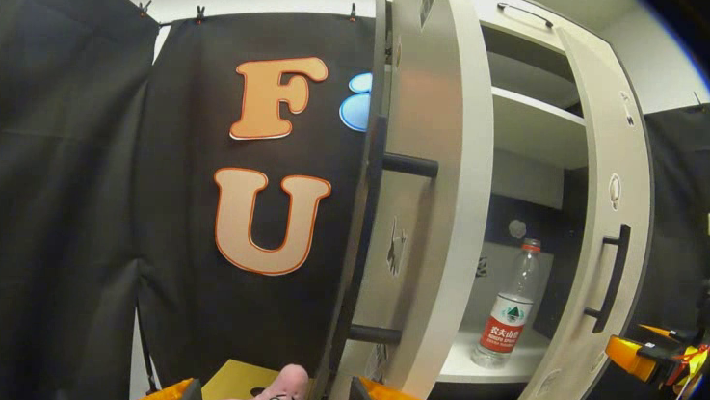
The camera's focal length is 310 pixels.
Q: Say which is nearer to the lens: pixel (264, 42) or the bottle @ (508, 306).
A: The bottle @ (508, 306)
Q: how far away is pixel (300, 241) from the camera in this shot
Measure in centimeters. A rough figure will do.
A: 78 cm
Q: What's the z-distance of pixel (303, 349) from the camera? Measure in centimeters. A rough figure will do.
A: 76 cm
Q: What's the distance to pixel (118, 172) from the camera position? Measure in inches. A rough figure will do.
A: 24 in
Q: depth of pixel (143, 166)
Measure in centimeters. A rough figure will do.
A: 69 cm
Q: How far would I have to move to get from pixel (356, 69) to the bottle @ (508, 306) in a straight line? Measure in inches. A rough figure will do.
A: 31 in
